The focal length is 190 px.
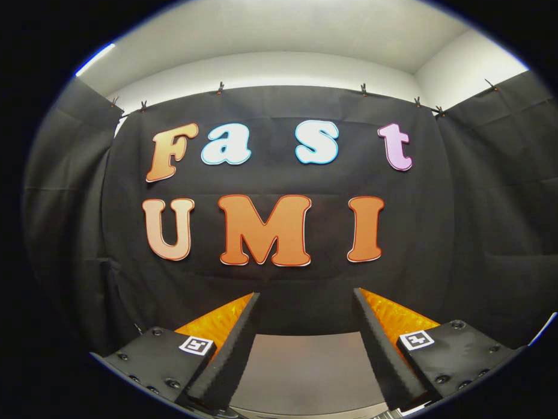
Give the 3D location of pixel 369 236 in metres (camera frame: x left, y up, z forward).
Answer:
(-0.375, -0.131, 0.744)

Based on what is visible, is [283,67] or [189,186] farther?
[283,67]

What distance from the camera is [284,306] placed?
2.446 feet

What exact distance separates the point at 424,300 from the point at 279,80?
1.69 meters

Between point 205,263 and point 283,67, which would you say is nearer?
point 205,263

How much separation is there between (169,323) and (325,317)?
0.88 metres

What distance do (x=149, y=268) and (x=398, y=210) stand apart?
127.6cm

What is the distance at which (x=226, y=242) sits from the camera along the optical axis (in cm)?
77.8

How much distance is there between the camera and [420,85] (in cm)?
96.3

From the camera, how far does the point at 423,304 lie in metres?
0.68

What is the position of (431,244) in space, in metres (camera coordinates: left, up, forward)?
(-0.735, -0.202, 0.712)

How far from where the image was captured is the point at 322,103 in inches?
32.35

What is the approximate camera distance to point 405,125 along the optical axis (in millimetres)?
785

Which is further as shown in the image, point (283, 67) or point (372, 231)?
point (283, 67)

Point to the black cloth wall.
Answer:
(492, 220)

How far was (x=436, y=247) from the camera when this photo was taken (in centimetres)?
70.7

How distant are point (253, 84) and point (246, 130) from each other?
479 mm

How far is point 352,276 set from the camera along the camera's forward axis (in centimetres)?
73.4
